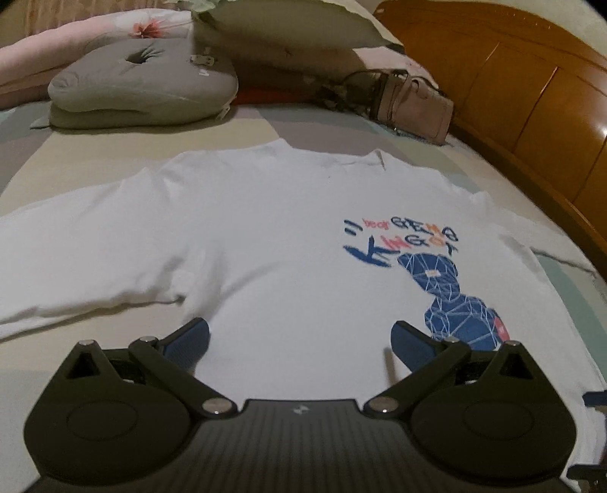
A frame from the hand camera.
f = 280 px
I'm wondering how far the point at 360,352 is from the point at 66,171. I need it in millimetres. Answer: 317 mm
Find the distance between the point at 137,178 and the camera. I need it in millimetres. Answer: 223 mm
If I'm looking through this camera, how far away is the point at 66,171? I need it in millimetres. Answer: 209 mm
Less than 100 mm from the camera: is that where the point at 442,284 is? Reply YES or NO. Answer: NO
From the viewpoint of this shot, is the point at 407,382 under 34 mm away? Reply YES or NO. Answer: NO
